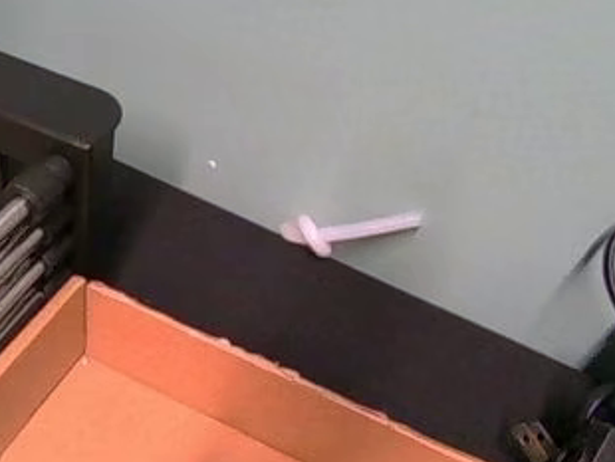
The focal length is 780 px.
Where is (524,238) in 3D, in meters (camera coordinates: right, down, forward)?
(0.086, 0.004, 0.326)

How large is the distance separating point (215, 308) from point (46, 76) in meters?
0.115

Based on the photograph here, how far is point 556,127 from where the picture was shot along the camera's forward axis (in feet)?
0.971

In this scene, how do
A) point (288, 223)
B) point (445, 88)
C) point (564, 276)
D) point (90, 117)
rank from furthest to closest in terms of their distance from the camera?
point (288, 223)
point (564, 276)
point (445, 88)
point (90, 117)

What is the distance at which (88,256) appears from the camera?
274 mm

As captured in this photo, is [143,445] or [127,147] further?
[127,147]

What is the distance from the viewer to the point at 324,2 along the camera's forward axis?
0.998 feet

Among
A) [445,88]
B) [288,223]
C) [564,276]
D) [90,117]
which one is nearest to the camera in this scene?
[90,117]

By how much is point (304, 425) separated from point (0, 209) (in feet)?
0.401

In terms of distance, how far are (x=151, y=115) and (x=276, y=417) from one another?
168mm

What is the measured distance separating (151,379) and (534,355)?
165mm

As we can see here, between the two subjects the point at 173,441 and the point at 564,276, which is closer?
the point at 173,441

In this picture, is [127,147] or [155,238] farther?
[127,147]

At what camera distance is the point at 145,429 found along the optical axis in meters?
0.271

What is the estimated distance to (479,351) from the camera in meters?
0.337

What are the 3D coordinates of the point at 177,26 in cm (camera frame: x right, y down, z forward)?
(-5.6, -8.6, 33.5)

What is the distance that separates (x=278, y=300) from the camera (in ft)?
1.102

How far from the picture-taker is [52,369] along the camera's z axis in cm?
26.6

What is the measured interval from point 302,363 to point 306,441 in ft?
0.156

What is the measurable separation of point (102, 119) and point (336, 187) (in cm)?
12.3

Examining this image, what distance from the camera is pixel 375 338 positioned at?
0.331m

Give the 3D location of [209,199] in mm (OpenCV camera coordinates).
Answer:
(-48, -15, 382)

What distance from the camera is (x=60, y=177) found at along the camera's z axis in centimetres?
24.4
